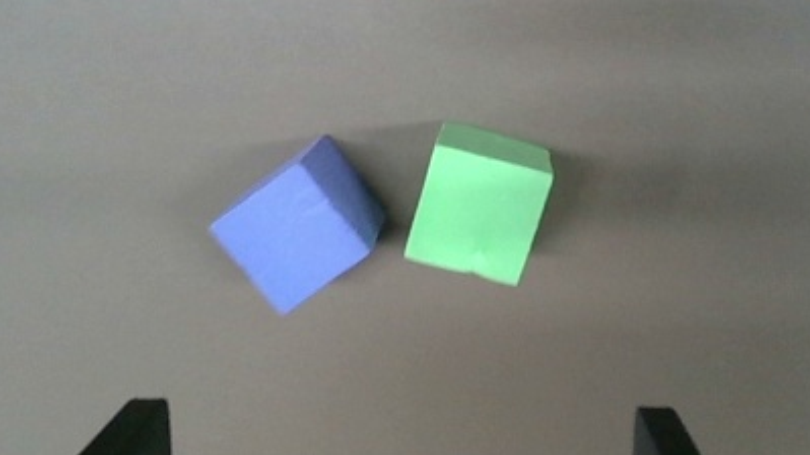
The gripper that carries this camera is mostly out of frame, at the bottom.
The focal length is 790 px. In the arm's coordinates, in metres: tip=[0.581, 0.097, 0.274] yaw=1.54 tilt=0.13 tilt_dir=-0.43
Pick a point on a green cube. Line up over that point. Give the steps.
Green cube: pixel (490, 181)
Spot straight below the gripper: (454, 183)
Gap right in the image ≈ 0.017 m
Gap up in the image ≈ 0.001 m
Image right, in the arm's axes = (cos(yaw), sin(yaw)) = (cos(1.54), sin(1.54)) = (0.031, 1.000)
Image up, in the arm's axes = (-sin(yaw), cos(yaw)) = (-1.000, 0.031)
Move = gap right * image right + gap up * image up = 0.017 * (0.031, 1.000) + 0.001 * (-1.000, 0.031) = (0.000, 0.017) m
New position = tip + move = (0.581, 0.097) + (0.000, 0.017) = (0.581, 0.114) m
Length of the move = sqrt(0.000^2 + 0.017^2) = 0.017 m
Lined up already (within 0.02 m)? 0.017 < 0.02, so yes
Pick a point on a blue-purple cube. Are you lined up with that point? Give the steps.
Blue-purple cube: pixel (309, 220)
Spot straight below the gripper: (454, 183)
Gap right in the image ≈ -0.072 m
Gap up in the image ≈ -0.019 m
Image right, in the arm's axes = (cos(yaw), sin(yaw)) = (cos(1.54), sin(1.54)) = (0.031, 1.000)
Image up, in the arm's axes = (-sin(yaw), cos(yaw)) = (-1.000, 0.031)
Move = gap right * image right + gap up * image up = -0.072 * (0.031, 1.000) + (-0.019) * (-1.000, 0.031) = (0.017, -0.073) m
New position = tip + move = (0.581, 0.097) + (0.017, -0.073) = (0.598, 0.024) m
Length of the move = sqrt(0.017^2 + (-0.073)^2) = 0.075 m
Lined up (within 0.02 m)? 0.075 >= 0.02, so no
